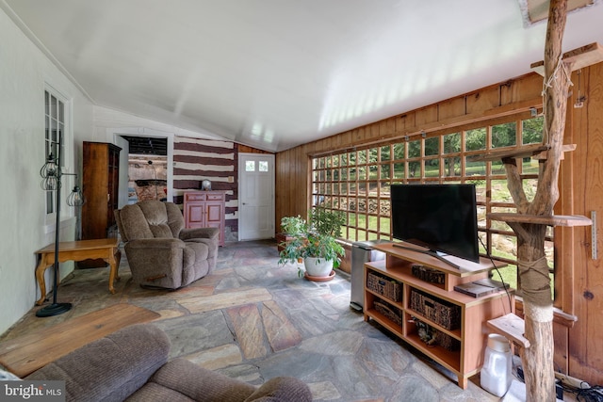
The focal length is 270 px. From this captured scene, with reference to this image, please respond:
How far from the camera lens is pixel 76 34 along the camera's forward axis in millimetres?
2463

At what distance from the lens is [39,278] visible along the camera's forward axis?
278 centimetres

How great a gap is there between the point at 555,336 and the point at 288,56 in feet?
8.85

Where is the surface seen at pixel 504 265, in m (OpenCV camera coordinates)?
(1.48, 0.47, 1.97)

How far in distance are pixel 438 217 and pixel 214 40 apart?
7.16 ft

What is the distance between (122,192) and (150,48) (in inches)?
166

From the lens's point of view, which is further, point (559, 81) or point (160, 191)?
point (160, 191)

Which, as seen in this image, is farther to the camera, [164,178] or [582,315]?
[164,178]

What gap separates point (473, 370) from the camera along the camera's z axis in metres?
1.74

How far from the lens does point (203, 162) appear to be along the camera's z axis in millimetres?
5957

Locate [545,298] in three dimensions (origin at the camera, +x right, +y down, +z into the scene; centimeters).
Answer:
(122, 49, 135)

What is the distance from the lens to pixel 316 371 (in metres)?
1.84

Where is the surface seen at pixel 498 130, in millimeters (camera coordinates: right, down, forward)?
(1591, -570, 2170)

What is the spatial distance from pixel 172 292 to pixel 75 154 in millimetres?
2672

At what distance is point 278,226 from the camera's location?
6.27m

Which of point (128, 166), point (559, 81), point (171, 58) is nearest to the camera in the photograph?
point (559, 81)

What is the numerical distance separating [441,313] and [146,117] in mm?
5775

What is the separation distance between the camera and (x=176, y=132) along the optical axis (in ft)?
18.6

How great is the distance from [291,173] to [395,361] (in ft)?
13.4

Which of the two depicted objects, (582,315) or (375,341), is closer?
(582,315)

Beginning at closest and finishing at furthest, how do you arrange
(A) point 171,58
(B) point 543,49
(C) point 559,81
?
(C) point 559,81, (B) point 543,49, (A) point 171,58

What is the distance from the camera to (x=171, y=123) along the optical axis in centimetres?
548

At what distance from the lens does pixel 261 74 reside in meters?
2.45
